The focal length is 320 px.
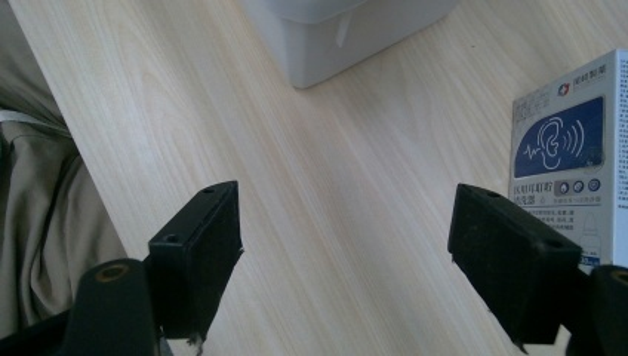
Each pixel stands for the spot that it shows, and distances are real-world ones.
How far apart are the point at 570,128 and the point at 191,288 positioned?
0.241 metres

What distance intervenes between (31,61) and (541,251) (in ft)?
1.482

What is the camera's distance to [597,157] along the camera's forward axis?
184 millimetres

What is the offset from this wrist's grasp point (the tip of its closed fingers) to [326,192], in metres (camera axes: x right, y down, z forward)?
(0.001, 0.005, 0.138)

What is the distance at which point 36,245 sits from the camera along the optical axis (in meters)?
0.303

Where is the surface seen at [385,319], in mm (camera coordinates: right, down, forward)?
(55, 107, 243)

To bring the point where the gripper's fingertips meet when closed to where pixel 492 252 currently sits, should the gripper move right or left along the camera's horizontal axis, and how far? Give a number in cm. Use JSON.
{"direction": "right", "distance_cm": 3.6}

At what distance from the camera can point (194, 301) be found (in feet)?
0.228

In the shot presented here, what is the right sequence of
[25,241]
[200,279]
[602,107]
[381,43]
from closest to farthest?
[200,279]
[602,107]
[381,43]
[25,241]

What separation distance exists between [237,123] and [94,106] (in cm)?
11.0

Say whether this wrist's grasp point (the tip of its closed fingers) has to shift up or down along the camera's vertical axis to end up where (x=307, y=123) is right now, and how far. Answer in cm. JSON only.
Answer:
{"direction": "up", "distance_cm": 4.9}

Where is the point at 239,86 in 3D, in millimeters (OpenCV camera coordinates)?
(-59, -72, 254)

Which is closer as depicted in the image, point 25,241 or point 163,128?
point 163,128

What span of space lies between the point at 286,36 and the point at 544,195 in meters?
0.200

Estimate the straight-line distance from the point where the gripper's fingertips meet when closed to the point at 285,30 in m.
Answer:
0.113

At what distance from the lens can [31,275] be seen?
300 millimetres

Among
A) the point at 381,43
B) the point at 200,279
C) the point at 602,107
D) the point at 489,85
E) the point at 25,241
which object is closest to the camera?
the point at 200,279

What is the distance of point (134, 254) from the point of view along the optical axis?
234mm

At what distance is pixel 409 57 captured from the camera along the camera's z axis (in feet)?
0.873

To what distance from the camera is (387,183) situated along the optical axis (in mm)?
254

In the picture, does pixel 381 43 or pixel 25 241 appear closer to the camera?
pixel 381 43

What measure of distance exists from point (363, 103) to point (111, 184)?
0.203m

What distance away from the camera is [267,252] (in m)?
0.242

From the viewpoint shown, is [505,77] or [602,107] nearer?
[602,107]

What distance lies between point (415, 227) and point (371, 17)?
0.155 metres

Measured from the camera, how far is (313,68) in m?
0.227

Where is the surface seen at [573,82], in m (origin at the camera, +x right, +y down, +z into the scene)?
(0.169, -0.062, 0.208)
